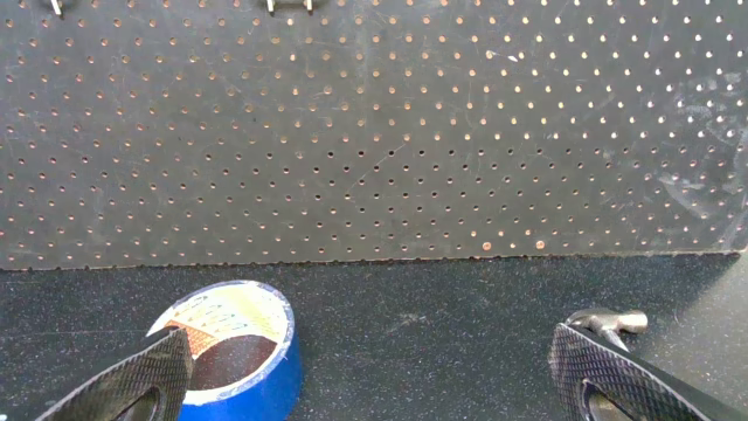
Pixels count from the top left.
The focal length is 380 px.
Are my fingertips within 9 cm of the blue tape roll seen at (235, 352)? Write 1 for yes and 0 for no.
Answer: 0
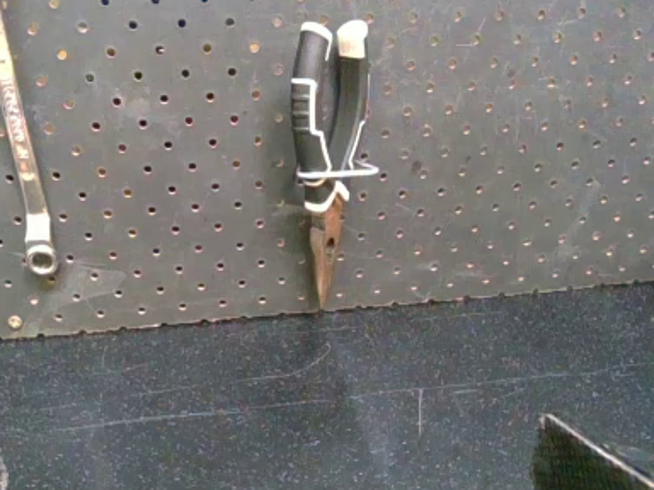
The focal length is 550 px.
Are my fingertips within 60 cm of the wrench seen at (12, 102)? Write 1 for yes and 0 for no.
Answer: 1
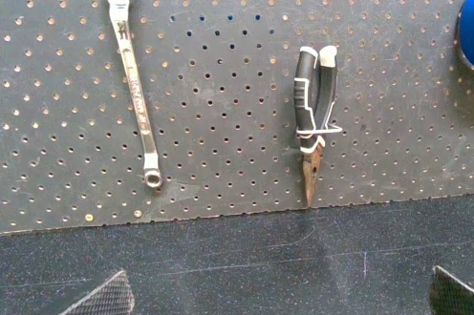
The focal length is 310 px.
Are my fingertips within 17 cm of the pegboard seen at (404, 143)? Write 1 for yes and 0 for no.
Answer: 0
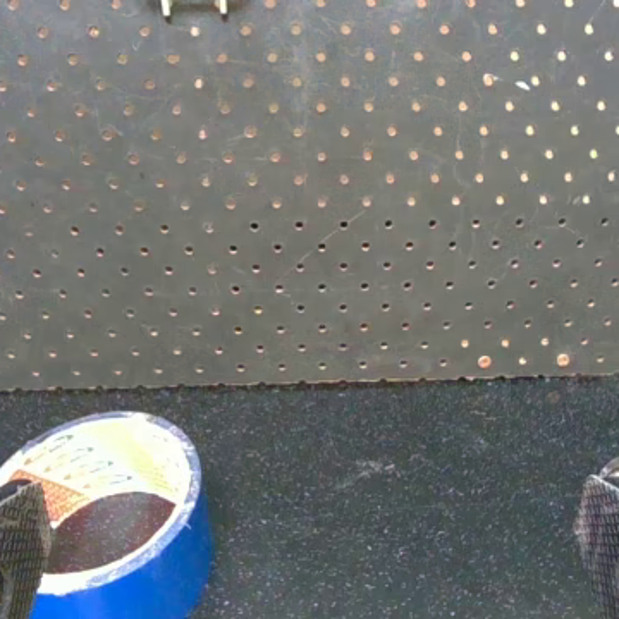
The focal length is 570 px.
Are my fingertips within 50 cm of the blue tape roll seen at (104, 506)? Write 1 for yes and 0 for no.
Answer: 1
